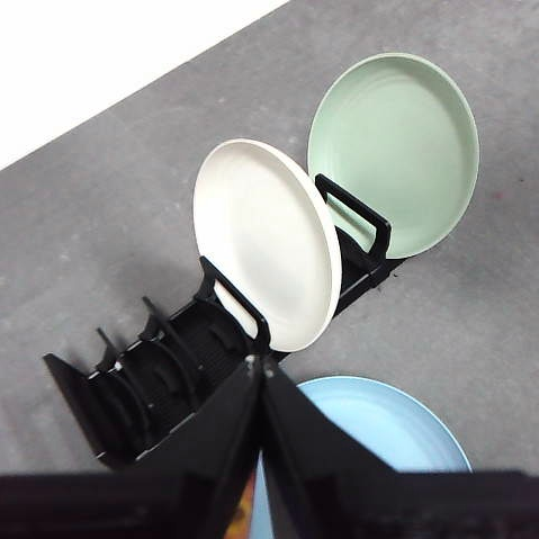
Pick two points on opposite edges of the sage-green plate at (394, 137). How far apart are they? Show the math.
Real size ≈ 18.8 cm
Edges: (336, 80), (463, 213)
Size in pixels = √((463 − 336)² + (213 − 80)²) = 184 px
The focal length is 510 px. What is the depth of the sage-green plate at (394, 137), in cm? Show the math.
Distance from the camera = focal length × real size / size in pixels = 510 × 18.8 / 184 = 52.1 cm
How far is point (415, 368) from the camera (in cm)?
49.4
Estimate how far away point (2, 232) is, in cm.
68.8
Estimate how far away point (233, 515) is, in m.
0.091
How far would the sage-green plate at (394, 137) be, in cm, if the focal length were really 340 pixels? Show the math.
Distance from the camera = focal length × real size / size in pixels = 340 × 18.8 / 184 = 34.7 cm
